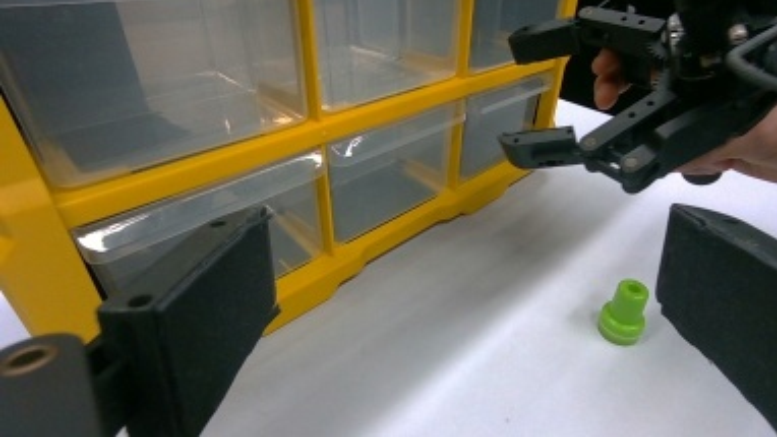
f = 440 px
depth of the green cap: 10 inches
